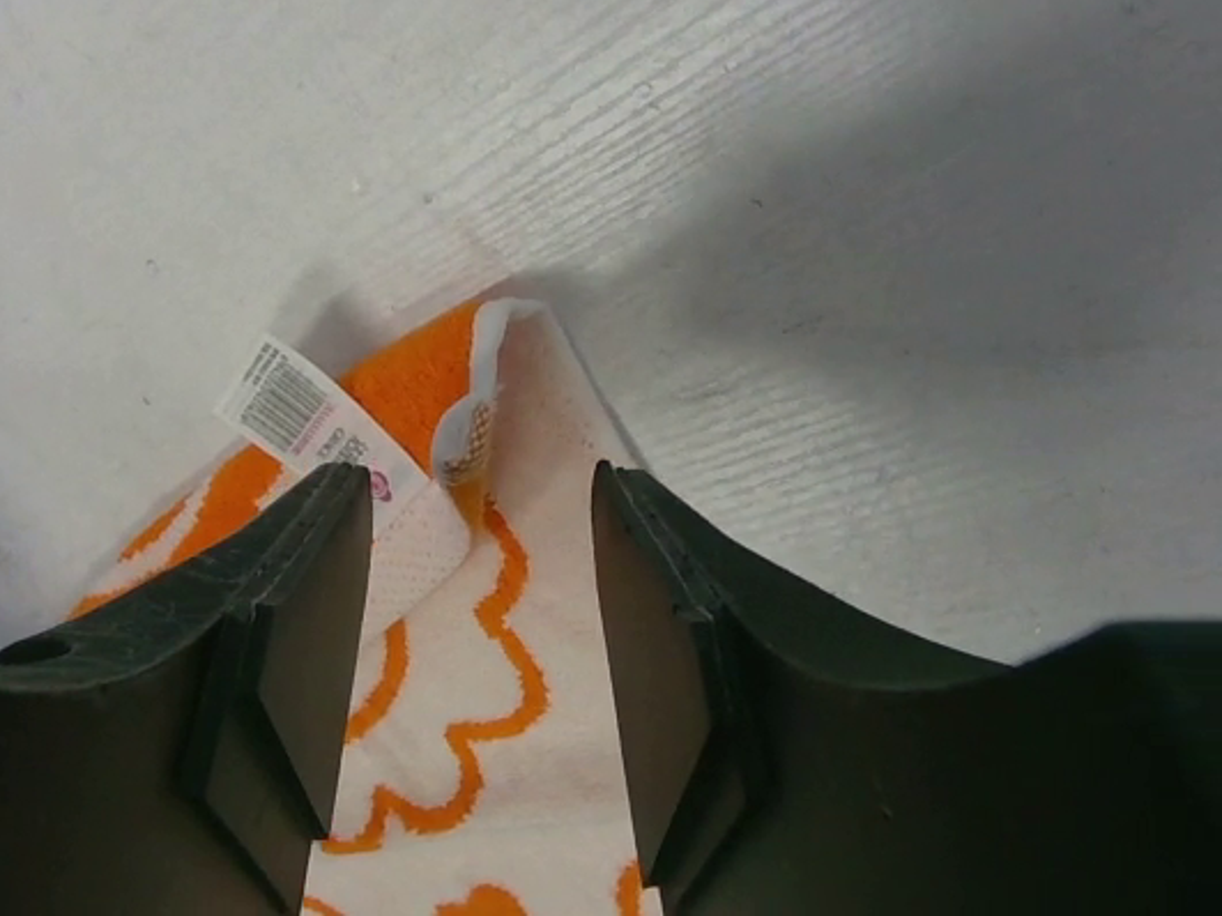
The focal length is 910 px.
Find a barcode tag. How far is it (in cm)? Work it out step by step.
Position in the image: (286, 403)
Edges: (241, 372), (409, 498)
Span in the image = √((409 − 241)² + (498 − 372)²) = 210 px
Physical span ≈ 4.7 cm
Depth = focal length × physical span ÷ span in the image = 910 × 4.7 ÷ 210 = 20.4 cm
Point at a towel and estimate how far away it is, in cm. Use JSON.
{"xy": [479, 802], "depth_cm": 24.4}
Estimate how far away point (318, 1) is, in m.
0.183
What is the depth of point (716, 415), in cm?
17.8
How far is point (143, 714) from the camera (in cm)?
5.7
